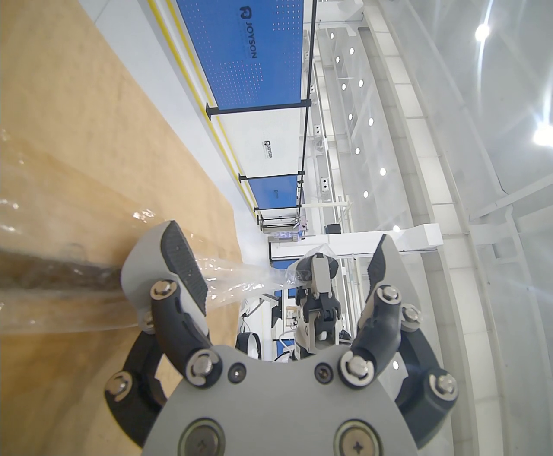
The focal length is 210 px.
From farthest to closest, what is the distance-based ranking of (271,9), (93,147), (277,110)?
(277,110) → (271,9) → (93,147)

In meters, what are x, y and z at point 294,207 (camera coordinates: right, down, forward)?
(0.286, -0.449, 4.430)

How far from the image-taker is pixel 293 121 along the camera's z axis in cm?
248.8

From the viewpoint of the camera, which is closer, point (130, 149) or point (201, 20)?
point (130, 149)

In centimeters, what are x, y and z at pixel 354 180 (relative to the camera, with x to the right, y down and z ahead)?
(235.1, -154.0, 657.6)

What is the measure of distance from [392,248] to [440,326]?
6.173 meters

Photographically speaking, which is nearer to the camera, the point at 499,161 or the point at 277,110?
the point at 277,110

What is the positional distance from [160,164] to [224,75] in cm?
234.8

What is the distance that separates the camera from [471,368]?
12.184ft

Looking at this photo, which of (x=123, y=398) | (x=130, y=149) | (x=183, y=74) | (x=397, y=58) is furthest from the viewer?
(x=397, y=58)

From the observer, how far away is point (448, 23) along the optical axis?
3699 millimetres

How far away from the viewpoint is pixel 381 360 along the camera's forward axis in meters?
0.062

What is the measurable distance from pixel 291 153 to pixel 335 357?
318.1cm

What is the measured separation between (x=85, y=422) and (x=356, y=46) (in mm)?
8679

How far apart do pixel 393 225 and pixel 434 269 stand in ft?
4.697

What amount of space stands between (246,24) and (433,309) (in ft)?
20.287

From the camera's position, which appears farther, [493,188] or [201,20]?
[493,188]

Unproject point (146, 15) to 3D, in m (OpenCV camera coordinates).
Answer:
(-0.889, -1.401, 1.220)

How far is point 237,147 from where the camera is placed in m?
2.909

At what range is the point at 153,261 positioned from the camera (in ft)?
0.265

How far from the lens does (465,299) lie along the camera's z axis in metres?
4.037

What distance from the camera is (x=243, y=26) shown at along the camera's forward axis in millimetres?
1552

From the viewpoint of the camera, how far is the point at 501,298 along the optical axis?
145.42 inches
